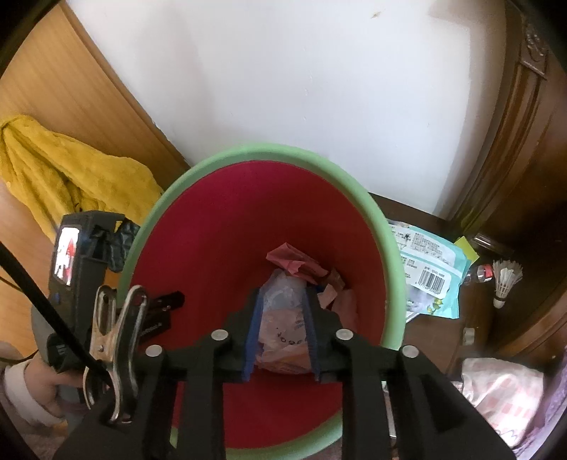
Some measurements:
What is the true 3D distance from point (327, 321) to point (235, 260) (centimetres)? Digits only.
22.7
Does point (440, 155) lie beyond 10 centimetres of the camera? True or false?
True
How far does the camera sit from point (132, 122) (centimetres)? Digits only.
52.0
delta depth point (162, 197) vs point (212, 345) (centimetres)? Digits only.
12.3
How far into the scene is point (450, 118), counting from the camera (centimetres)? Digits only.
19.0
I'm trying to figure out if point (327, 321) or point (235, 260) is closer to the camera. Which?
point (327, 321)
